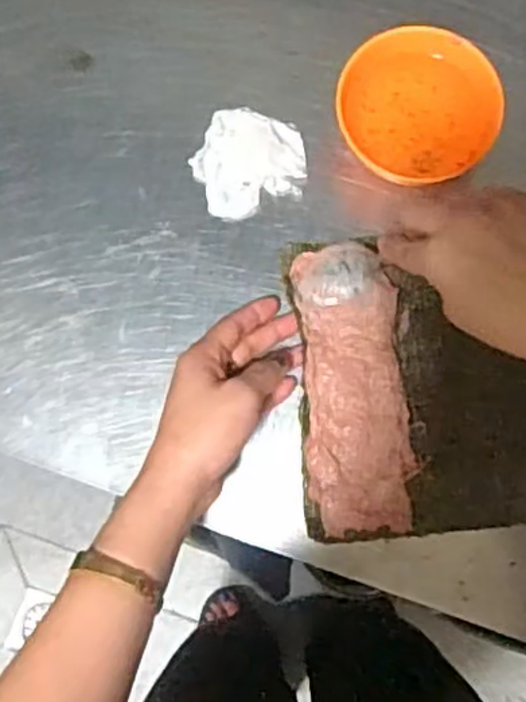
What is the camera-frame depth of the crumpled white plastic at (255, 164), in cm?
54.5
